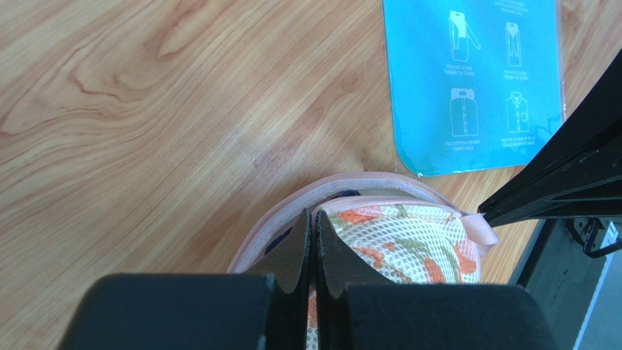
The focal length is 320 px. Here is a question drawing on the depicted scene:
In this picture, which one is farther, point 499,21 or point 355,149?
point 499,21

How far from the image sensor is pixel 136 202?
17.5cm

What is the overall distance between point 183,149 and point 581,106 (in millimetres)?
218

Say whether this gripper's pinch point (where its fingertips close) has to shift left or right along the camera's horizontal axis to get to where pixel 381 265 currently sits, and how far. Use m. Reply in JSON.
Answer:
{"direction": "right", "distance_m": 0.032}

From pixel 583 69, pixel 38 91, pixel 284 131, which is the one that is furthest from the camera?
pixel 583 69

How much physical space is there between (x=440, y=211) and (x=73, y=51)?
214 millimetres

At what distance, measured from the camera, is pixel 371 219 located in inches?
6.28

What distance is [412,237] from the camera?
16.4cm

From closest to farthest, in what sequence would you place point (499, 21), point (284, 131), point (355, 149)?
point (284, 131) → point (355, 149) → point (499, 21)

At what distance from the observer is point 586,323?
0.378 meters

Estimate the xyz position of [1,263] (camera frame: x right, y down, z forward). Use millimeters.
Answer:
(-150, 41, 150)

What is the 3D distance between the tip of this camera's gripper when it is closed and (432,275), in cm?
7.2

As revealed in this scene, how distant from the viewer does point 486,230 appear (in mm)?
190

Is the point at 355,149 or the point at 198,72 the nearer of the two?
the point at 198,72

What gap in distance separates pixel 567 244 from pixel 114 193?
45.3cm

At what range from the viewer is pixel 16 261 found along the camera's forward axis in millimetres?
152

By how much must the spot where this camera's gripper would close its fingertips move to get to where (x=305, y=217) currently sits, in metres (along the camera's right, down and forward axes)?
(-0.003, -0.002, -0.017)

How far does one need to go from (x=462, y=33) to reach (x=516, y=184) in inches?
6.80

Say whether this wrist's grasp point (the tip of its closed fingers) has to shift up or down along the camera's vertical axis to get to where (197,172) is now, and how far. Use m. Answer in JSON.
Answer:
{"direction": "up", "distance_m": 0.022}

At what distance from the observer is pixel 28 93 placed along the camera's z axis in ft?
0.507

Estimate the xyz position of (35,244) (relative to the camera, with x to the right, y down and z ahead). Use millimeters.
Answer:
(-139, 33, 155)

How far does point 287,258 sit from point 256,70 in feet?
0.499

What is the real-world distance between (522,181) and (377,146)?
100mm

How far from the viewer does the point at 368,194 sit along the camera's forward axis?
0.598ft

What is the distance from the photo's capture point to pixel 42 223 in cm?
15.6

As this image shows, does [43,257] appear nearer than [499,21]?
Yes

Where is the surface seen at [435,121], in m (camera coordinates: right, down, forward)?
(0.105, -0.049, 0.275)
